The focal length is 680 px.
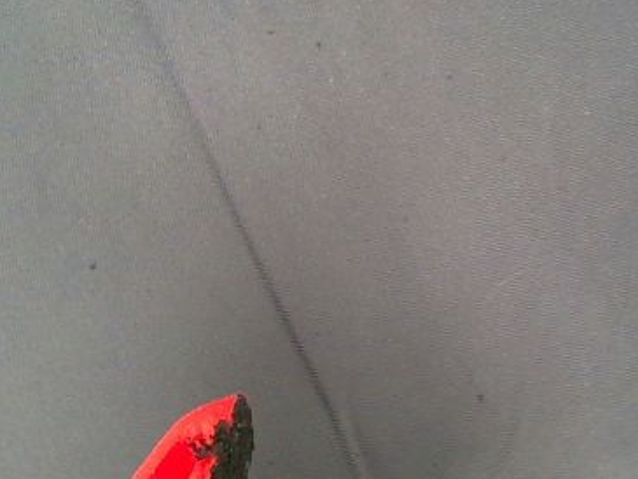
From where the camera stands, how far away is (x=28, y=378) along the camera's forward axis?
211 millimetres

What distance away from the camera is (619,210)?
0.227 m

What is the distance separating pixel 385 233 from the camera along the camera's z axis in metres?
0.219

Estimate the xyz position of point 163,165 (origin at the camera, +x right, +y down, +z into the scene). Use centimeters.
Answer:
(-4.5, -2.2, 20.9)

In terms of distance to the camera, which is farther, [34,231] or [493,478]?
[493,478]

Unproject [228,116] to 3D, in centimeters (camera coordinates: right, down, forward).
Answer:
(-2.7, -3.7, 21.0)

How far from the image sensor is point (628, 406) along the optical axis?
0.233 metres

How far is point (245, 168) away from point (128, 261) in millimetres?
44

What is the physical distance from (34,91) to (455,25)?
127 millimetres

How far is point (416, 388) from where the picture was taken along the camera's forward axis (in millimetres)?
224

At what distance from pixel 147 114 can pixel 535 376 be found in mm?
152

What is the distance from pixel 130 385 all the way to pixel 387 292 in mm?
84

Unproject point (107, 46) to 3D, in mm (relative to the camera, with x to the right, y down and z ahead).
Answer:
(-60, -55, 205)

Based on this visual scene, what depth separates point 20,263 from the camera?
0.208 m

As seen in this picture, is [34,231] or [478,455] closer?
[34,231]

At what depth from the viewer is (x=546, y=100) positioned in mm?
221

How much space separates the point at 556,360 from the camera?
22.9cm

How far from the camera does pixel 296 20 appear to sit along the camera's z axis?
8.28 inches

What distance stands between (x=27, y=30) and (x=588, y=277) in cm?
19.1

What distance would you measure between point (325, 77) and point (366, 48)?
1.6cm
